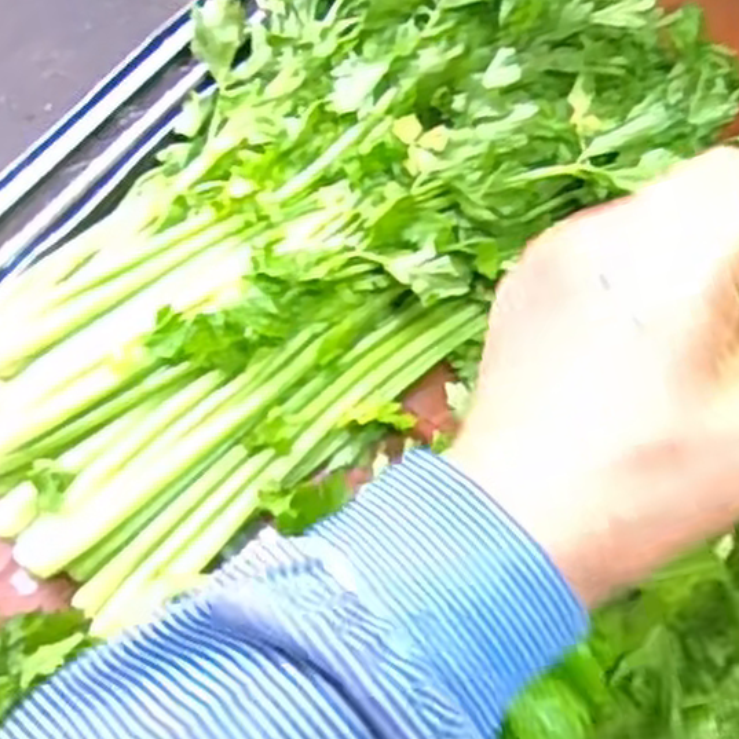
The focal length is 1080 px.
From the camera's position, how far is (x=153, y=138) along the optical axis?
836 mm

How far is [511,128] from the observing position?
72.1 cm

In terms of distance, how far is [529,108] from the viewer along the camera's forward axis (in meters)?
0.724

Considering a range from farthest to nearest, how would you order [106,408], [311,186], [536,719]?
[311,186], [106,408], [536,719]

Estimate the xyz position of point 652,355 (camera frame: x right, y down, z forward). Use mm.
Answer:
(57, -3, 219)

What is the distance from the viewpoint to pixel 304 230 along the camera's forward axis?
748 millimetres

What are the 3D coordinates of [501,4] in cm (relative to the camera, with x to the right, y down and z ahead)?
(9.2, -25.4, 73.6)

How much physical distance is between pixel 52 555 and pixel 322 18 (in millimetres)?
463

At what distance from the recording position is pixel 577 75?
76.8 centimetres

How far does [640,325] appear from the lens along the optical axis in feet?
0.720

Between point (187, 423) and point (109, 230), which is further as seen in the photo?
point (109, 230)

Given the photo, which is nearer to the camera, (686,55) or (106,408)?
(106,408)

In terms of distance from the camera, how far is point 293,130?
31.01 inches

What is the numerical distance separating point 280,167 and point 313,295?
10.5cm

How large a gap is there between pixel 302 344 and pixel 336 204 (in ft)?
0.346

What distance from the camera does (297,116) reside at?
79.5 centimetres

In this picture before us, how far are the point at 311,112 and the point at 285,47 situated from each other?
0.272 ft

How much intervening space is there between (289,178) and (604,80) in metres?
0.242

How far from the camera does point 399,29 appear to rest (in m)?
0.830

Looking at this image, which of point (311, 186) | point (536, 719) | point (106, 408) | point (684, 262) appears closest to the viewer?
point (684, 262)

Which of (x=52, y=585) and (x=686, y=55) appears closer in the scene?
(x=52, y=585)

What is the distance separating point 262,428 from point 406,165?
20.2 centimetres

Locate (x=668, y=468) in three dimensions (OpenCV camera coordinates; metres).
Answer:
(0.060, 0.020, 0.220)
